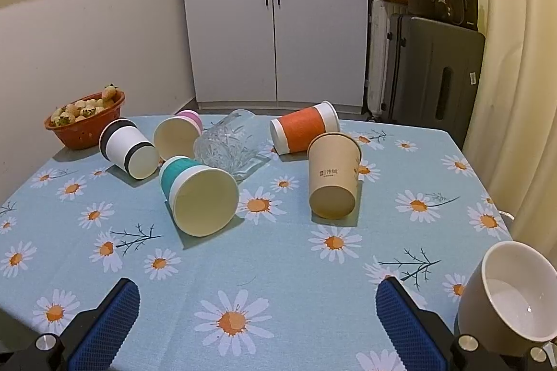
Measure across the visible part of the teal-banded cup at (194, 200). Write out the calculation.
Physical size ~ 7.3 cm
Opposite edges: (183, 231), (207, 166)
Apparent size = sqrt((207 - 183)**2 + (231 - 166)**2) = 69 px
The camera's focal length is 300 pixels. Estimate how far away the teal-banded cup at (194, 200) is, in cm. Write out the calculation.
Distance = focal length * physical size / apparent size = 300 * 7.3 / 69 = 31.7 cm
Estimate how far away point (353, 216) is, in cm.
33.1
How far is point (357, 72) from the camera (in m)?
1.471
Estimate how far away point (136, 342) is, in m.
0.218
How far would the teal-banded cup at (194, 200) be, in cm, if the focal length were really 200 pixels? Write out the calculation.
Distance = focal length * physical size / apparent size = 200 * 7.3 / 69 = 21.2 cm
